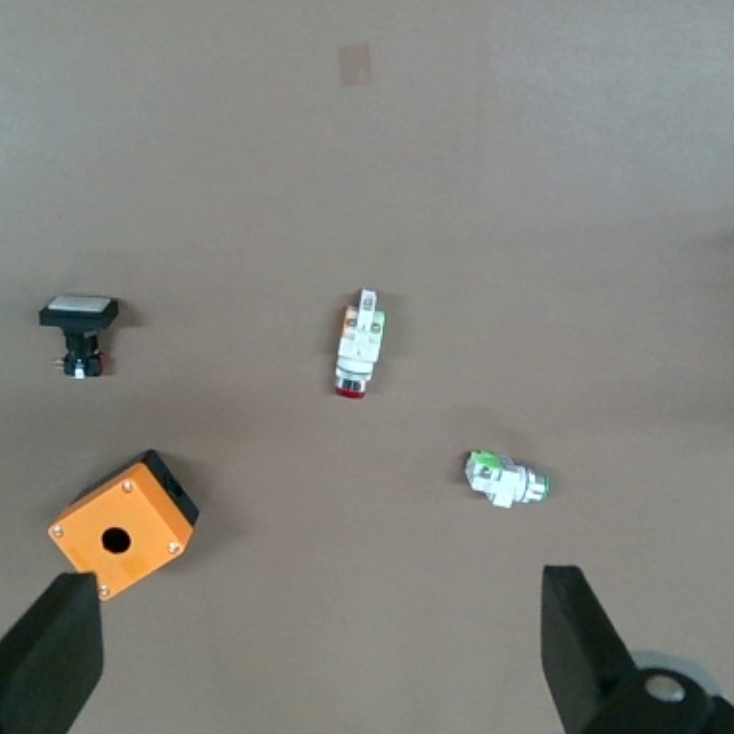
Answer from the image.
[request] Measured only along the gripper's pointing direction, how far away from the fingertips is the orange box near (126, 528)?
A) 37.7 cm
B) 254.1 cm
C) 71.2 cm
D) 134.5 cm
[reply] A
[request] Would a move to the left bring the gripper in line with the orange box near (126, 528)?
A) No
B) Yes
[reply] B
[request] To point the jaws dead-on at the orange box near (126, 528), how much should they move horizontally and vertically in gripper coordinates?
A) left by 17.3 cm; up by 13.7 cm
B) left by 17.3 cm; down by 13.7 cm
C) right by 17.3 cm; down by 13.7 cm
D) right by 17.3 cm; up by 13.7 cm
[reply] B
